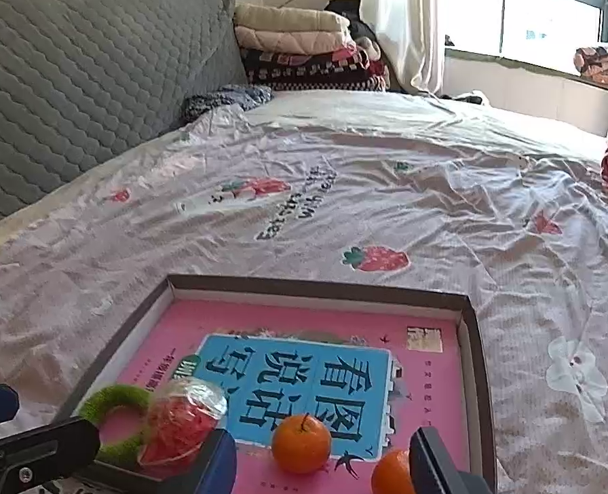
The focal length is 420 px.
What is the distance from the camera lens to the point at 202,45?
4.783 ft

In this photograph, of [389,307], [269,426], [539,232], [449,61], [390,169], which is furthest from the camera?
[449,61]

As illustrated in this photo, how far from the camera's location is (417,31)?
227.7 cm

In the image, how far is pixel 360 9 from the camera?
2.329 metres

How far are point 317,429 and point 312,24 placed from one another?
1.875 metres

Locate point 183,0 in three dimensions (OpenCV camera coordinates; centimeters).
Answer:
(-46.2, -97.4, 136.1)

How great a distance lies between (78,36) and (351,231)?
93.3cm

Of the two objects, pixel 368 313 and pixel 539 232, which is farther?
pixel 539 232

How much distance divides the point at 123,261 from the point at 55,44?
744mm

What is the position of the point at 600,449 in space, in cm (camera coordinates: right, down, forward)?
(22.4, 14.0, 22.6)

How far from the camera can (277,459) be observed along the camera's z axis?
237mm

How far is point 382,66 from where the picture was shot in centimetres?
216.6

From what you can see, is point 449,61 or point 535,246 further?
point 449,61

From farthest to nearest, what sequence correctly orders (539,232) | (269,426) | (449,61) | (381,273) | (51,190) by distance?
(449,61) > (51,190) > (539,232) > (381,273) > (269,426)

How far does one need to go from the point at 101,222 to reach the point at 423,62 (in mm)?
2311

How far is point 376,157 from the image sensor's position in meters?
0.776

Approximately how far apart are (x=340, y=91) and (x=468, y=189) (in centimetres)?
119.0

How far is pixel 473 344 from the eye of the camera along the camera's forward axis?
31.4 centimetres

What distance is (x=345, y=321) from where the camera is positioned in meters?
0.376

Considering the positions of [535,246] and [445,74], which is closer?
[535,246]

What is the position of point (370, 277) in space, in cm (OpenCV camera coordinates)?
(7.2, 3.3, 44.9)

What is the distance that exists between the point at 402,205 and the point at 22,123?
0.814m

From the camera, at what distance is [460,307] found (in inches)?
14.18
